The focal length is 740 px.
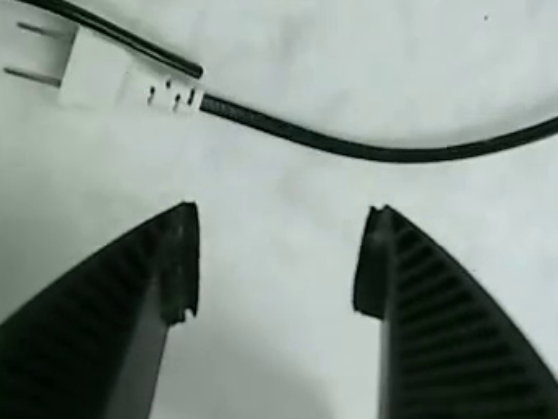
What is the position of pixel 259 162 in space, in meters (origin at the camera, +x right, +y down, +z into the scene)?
(-0.006, -0.014, 0.219)

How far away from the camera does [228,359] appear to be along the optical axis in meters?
0.25

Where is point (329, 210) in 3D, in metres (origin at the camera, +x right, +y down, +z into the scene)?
(0.015, 0.000, 0.227)

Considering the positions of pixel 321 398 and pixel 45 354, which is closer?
pixel 45 354

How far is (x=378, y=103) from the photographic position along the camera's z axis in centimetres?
21.0

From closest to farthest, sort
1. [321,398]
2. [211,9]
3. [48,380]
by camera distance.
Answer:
[48,380] → [211,9] → [321,398]

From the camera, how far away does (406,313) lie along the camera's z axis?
107mm

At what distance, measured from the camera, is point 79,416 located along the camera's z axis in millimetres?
88

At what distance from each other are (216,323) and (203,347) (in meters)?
0.01

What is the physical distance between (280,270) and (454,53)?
85mm

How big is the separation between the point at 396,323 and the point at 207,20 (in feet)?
0.39

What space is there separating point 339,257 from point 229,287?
0.118 ft

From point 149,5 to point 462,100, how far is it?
91mm

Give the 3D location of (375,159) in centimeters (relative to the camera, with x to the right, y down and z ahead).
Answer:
(2.8, -1.4, 21.6)

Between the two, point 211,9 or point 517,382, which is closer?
point 517,382

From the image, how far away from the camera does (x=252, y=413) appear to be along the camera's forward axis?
0.27m

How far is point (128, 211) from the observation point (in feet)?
0.74

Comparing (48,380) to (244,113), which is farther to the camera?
(244,113)

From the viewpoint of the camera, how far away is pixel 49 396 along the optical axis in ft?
0.29

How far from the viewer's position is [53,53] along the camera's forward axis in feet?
0.67

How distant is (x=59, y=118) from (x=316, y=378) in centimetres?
12.1

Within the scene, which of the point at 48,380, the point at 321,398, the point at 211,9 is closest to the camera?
the point at 48,380

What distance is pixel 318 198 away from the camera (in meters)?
0.23
